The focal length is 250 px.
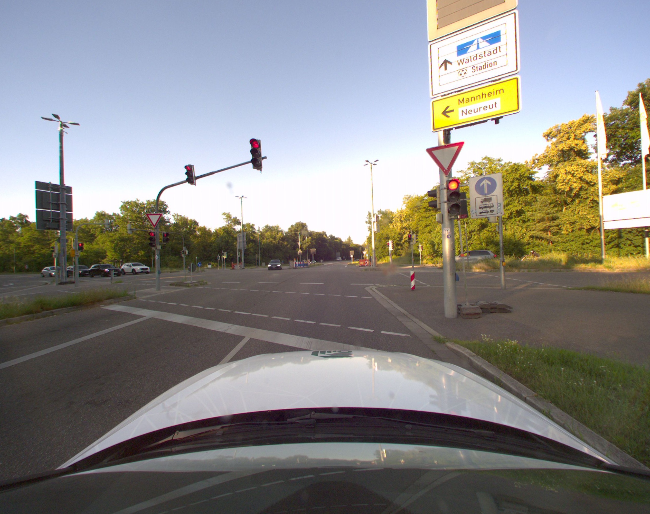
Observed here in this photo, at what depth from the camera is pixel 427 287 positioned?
10853 mm

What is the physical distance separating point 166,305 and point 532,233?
143 ft

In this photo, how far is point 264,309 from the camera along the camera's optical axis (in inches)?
292

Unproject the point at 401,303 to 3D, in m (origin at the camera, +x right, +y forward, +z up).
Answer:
(2.40, 7.82, -1.44)

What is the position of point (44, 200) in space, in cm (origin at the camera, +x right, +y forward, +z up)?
(-2440, 2208, 484)

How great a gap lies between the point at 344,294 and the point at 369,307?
2.58 meters

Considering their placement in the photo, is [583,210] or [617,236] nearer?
[617,236]

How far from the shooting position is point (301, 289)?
11630 mm

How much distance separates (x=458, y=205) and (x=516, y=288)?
20.6 feet

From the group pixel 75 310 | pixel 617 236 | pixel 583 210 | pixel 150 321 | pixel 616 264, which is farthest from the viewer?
pixel 583 210

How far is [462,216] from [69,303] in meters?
11.8

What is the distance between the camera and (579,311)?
555 centimetres

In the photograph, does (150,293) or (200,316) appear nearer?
(200,316)

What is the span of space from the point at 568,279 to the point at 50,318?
770 inches

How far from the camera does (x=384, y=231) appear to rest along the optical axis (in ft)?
220

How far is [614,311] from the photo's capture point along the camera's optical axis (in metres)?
5.43

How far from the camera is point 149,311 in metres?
7.61

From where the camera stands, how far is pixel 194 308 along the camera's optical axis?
7846 millimetres

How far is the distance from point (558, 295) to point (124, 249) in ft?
272

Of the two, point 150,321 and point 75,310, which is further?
point 75,310

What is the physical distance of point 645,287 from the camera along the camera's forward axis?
7.67m

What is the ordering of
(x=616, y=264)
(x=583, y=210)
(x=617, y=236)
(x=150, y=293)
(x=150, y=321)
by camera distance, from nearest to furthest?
1. (x=150, y=321)
2. (x=150, y=293)
3. (x=616, y=264)
4. (x=617, y=236)
5. (x=583, y=210)

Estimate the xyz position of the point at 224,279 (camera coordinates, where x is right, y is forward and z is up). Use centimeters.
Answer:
(-782, 1956, -173)
